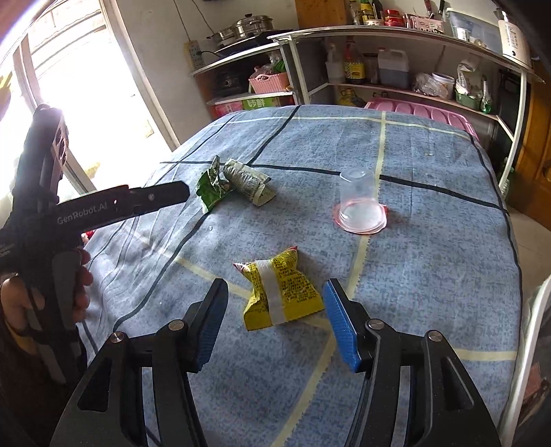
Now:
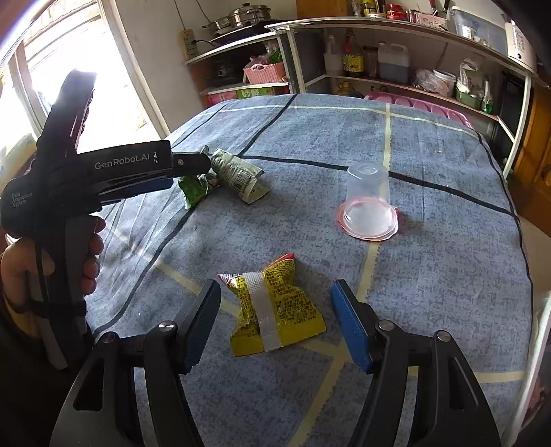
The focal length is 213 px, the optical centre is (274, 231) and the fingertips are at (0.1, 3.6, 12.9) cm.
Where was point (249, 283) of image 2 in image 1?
[260, 267]
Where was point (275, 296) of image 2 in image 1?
[280, 277]
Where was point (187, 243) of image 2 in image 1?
[204, 241]
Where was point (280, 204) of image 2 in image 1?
[285, 205]
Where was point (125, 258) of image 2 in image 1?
[145, 256]
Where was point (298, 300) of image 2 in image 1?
[300, 281]
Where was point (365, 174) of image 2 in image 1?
[354, 177]
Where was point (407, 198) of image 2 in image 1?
[396, 197]
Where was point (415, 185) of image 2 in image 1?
[404, 186]
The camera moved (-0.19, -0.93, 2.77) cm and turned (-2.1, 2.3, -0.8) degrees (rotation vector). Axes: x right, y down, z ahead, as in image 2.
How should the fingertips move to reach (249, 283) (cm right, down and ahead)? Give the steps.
Same point in image 1: (260, 267)
Lens distortion: small
Corrected for the turn = (260, 267) rotated by (2.1, -2.3, 0.8) degrees = (251, 259)
Disparity in y = 259 - 283 = -24 px
Pixels from centre = 259 - 231 = 28 px
Depth = (focal length * move down - pixels from centre * move ahead) / disparity = (213 * (-0.93) - 28 * 2.77) / (-24) = (-198.09 - 77.56) / (-24) = -275.65 / (-24) = 11.5 cm
Right of the camera = (x - centre x) * depth / focal length = (249 - 274) * 11.5 / 213 = -1.3 cm
Down from the camera = (y - centre y) * depth / focal length = (283 - 231) * 11.5 / 213 = 2.8 cm
From the fingertips = (right, down, depth) - fingertips = (-1.3, 2.8, 11.5) - (0.1, 3.6, 12.9) = (-1.4, -0.8, -1.4) cm
Between the fingers? maybe
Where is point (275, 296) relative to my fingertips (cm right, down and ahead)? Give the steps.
Same point in image 1: (280, 277)
Lens distortion: small
Corrected for the turn = (280, 277) rotated by (2.1, -2.3, 0.8) degrees = (271, 269)
Disparity in y = 269 - 296 = -27 px
Pixels from centre = 269 - 231 = 38 px
Depth = (focal length * move down - pixels from centre * move ahead) / disparity = (213 * (-0.93) - 38 * 2.77) / (-27) = (-198.09 - 105.26) / (-27) = -303.35 / (-27) = 11.2 cm
Right of the camera = (x - centre x) * depth / focal length = (275 - 274) * 11.2 / 213 = 0.1 cm
Down from the camera = (y - centre y) * depth / focal length = (296 - 231) * 11.2 / 213 = 3.4 cm
From the fingertips = (right, down, depth) - fingertips = (0.1, 3.4, 11.2) - (0.1, 3.6, 12.9) = (0.0, -0.2, -1.7) cm
Between the fingers? yes
